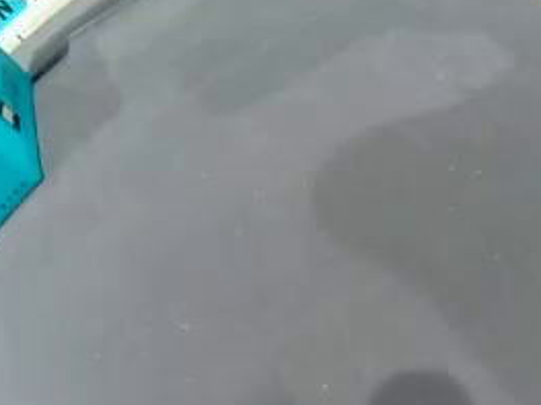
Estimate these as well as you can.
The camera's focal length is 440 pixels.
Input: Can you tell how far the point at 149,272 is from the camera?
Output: 38.0 cm
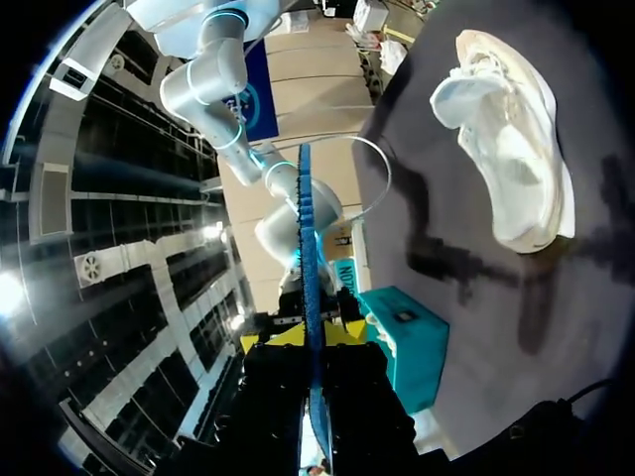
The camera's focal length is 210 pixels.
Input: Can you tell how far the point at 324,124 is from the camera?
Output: 197.9 cm
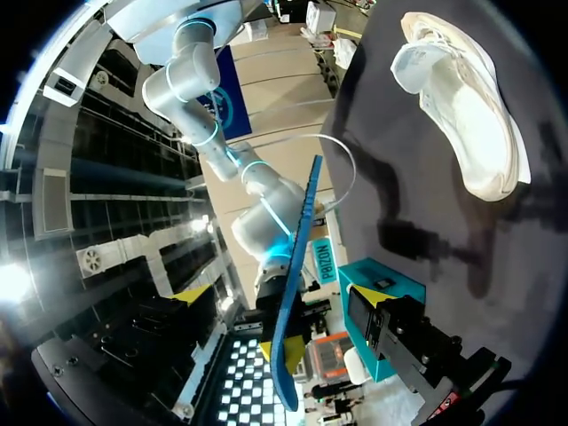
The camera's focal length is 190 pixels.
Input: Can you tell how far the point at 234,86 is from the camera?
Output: 148.2 cm
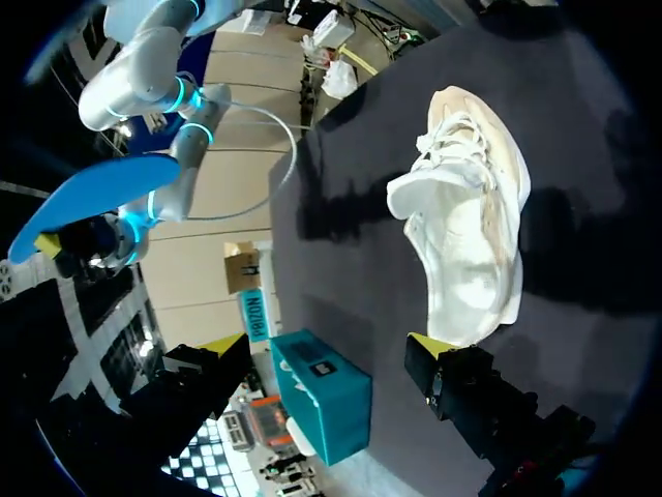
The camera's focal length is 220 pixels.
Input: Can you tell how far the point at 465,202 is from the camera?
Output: 21.1 cm
